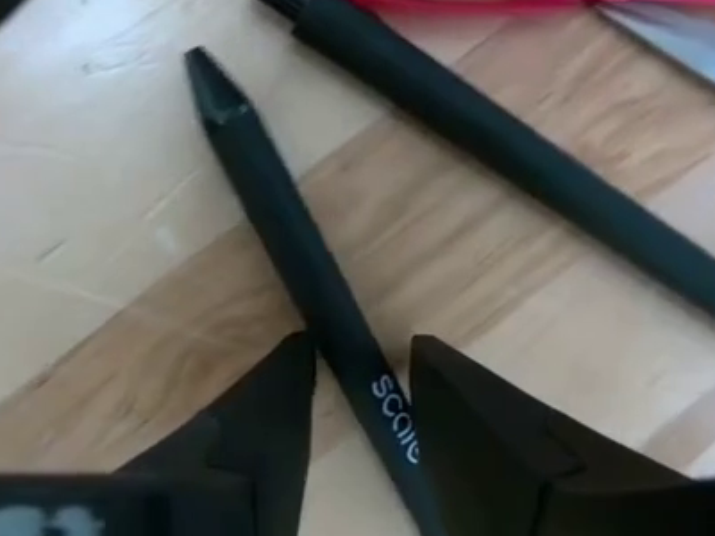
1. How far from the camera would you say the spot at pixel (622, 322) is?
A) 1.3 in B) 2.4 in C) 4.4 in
C)
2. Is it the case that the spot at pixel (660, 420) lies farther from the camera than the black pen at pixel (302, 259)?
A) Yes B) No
A)
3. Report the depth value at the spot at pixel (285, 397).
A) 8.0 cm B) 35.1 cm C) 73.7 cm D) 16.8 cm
A)
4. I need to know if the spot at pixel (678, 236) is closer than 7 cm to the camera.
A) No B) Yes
A)
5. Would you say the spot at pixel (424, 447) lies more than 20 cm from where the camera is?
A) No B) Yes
A)
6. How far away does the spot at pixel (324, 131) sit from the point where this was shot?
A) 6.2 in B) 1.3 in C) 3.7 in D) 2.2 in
C)
